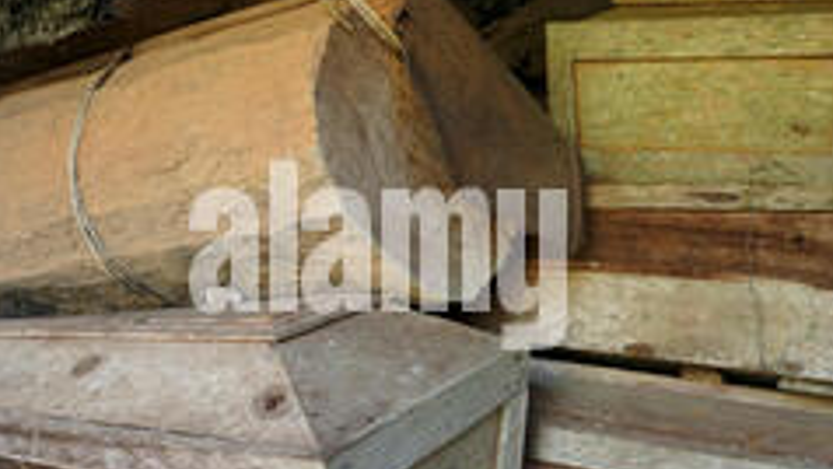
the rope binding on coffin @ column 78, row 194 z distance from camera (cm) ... 190.3
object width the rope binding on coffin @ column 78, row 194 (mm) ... 22
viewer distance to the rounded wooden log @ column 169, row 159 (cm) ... 176.3
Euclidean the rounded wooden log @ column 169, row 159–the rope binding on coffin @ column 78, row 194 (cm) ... 25.8
